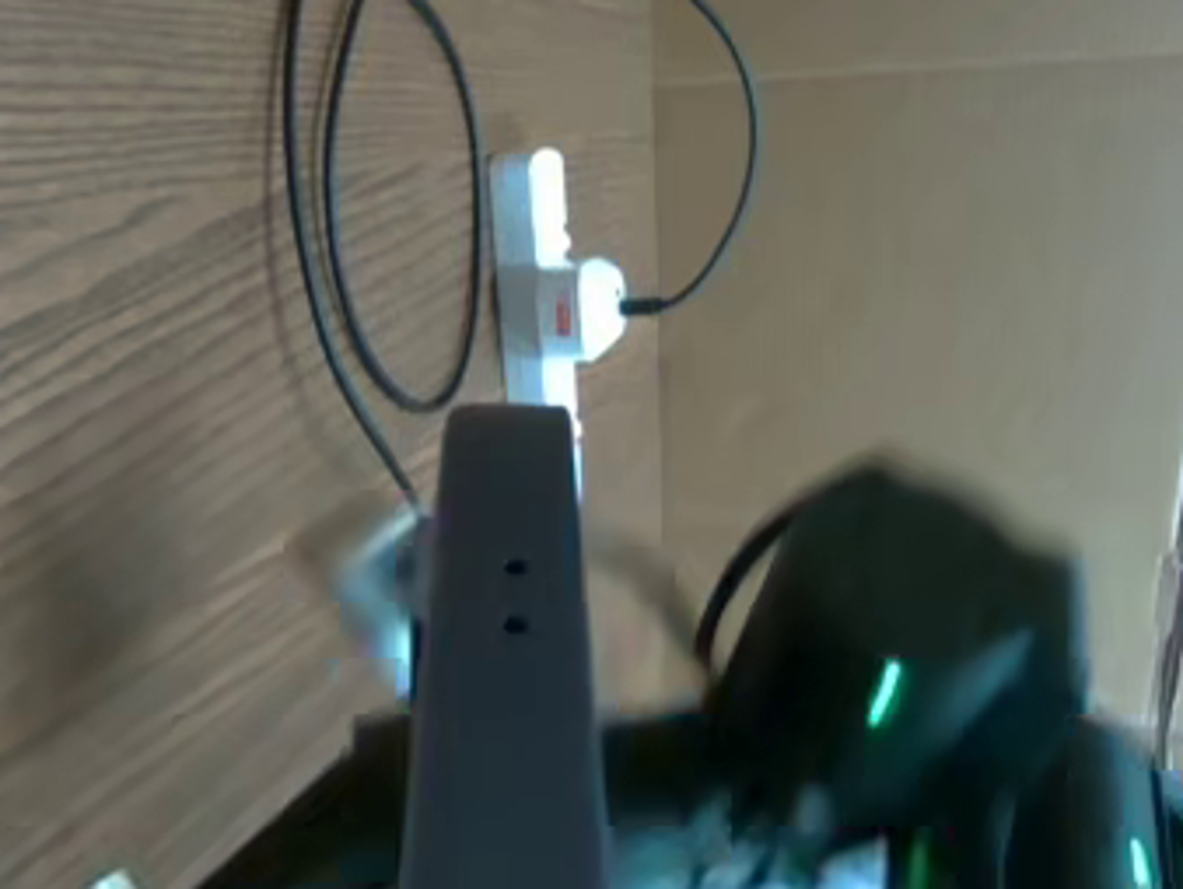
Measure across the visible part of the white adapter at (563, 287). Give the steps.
Physical size ≈ 6.8 cm
Edge pixels: (500, 292), (626, 284)
Size in pixels = √((626 - 500)² + (292 - 284)²) = 126 px
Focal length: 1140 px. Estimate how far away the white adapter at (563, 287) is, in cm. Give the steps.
Distance = focal length × physical size / size in pixels = 1140 × 6.8 / 126 = 61.5 cm
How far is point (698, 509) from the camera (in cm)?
103.6
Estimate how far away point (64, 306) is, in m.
0.30
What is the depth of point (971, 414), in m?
0.93
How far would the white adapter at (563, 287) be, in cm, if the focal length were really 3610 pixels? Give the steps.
Distance = focal length × physical size / size in pixels = 3610 × 6.8 / 126 = 194.8 cm
